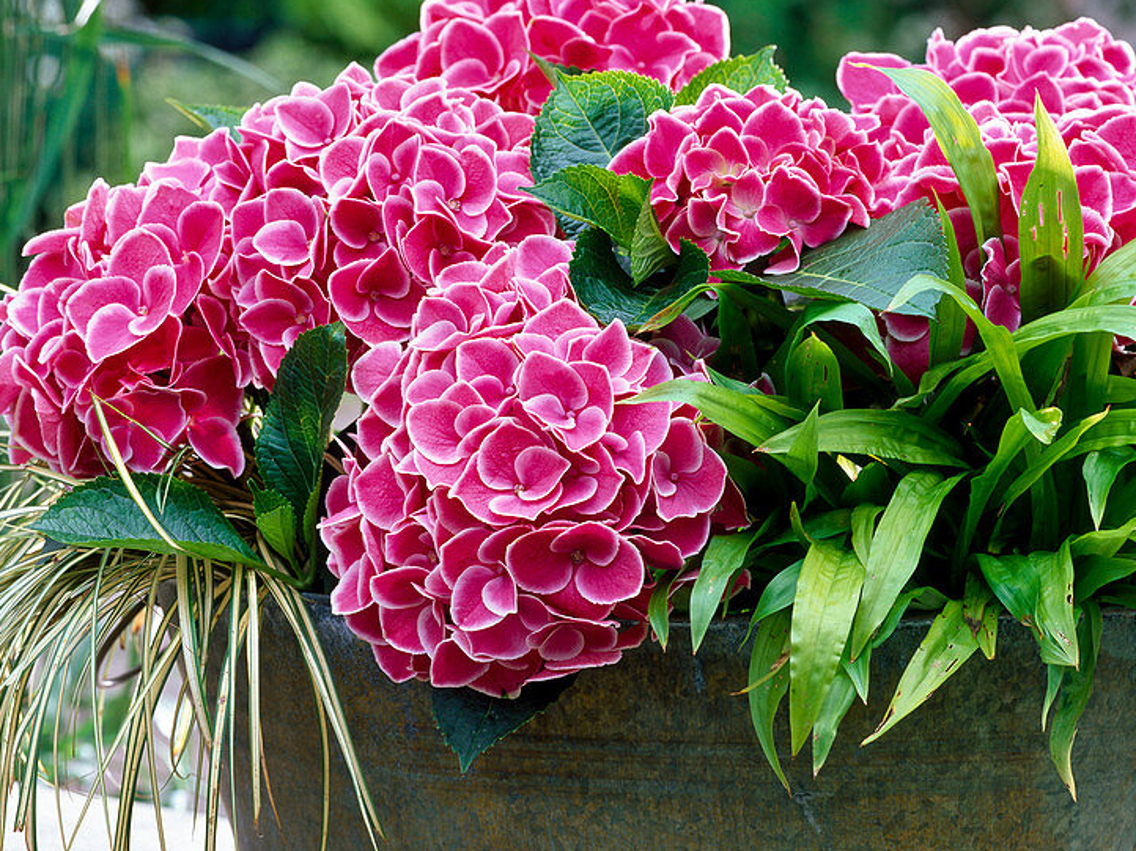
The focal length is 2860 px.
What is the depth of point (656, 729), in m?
1.14
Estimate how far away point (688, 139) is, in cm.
113.7
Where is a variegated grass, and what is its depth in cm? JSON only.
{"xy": [57, 663], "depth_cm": 117.0}
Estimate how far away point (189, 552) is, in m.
1.17
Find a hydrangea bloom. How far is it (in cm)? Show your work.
Pixel: (513, 483)
Edges: (469, 685), (562, 244)
Apparent size = sqrt((562 - 469)**2 + (685 - 244)**2) = 451 px
Physical size ~ 17.2 cm
Depth = focal length * physical size / apparent size = 2860 * 17.2 / 451 = 109.1 cm
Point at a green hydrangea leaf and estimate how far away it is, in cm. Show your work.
Pixel: (147, 521)
Edges: (44, 512), (265, 563)
Apparent size = sqrt((265 - 44)**2 + (563 - 512)**2) = 227 px
Physical size ~ 9.2 cm
Depth = focal length * physical size / apparent size = 2860 * 9.2 / 227 = 115.9 cm
